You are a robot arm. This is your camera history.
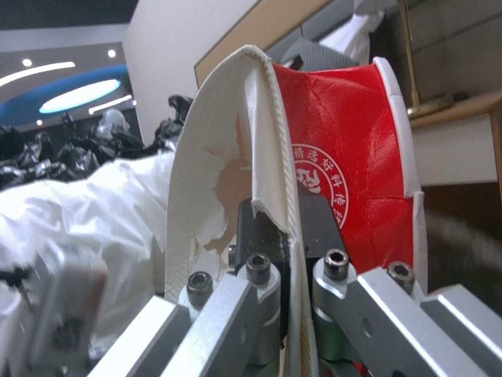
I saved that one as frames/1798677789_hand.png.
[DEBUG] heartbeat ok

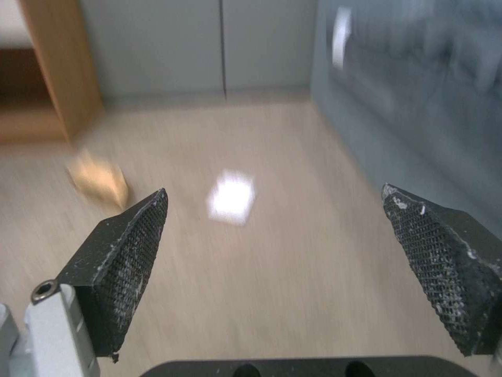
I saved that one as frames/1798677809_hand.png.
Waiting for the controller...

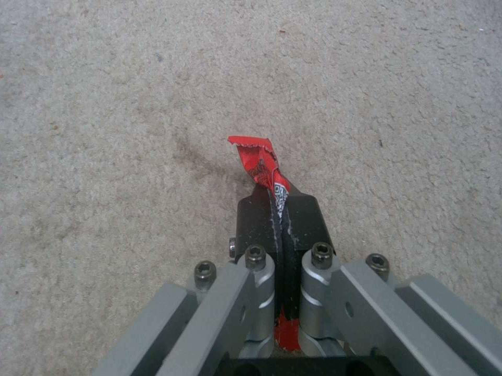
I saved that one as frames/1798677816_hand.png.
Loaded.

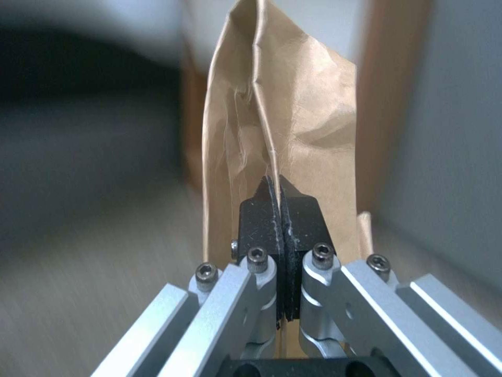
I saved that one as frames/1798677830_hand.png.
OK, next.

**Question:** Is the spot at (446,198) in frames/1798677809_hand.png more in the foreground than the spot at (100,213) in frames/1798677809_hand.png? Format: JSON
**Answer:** {"result": true}

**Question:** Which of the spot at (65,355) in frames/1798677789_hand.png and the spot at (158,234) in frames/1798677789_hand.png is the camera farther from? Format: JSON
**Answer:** {"result": "spot at (158,234) in frames/1798677789_hand.png"}

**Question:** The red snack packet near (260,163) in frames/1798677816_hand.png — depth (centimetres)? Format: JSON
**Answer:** {"result_cm": 14.4}

